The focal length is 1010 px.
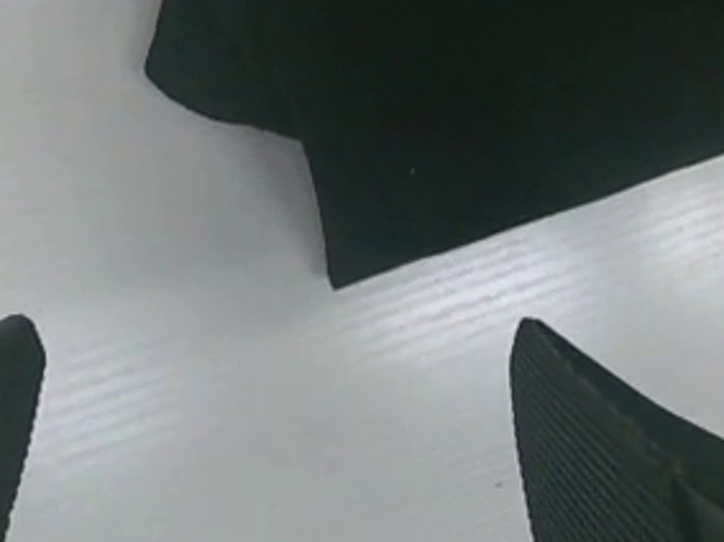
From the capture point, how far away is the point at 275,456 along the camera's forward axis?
32.7cm

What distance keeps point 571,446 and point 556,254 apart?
0.743ft

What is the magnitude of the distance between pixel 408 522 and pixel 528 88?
160 millimetres

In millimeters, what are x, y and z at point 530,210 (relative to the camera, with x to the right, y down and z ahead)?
(51, -18, 306)

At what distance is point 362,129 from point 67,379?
0.114 metres

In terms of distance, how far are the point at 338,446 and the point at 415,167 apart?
103 millimetres

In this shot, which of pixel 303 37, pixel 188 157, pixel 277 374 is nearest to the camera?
pixel 303 37

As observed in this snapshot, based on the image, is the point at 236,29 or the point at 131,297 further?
the point at 131,297

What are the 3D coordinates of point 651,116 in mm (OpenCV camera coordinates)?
(84, -45, 295)

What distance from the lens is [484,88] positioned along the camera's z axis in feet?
0.896

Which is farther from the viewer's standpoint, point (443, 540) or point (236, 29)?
point (443, 540)

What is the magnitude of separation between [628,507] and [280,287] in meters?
0.218

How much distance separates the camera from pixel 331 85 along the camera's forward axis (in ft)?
0.854

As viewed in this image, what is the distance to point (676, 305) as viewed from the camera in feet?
1.199

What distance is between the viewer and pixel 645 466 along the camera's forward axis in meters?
0.094

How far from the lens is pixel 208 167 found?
11.41 inches

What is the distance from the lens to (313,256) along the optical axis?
31.0cm

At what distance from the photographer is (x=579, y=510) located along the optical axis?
0.116 metres

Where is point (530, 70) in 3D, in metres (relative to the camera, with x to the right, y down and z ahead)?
(0.046, -0.055, 0.274)

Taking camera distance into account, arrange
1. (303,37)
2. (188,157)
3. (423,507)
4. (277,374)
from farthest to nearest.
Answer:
(423,507), (277,374), (188,157), (303,37)

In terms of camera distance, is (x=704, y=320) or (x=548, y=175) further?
(x=704, y=320)

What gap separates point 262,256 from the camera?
304 mm

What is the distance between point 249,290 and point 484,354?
0.087m
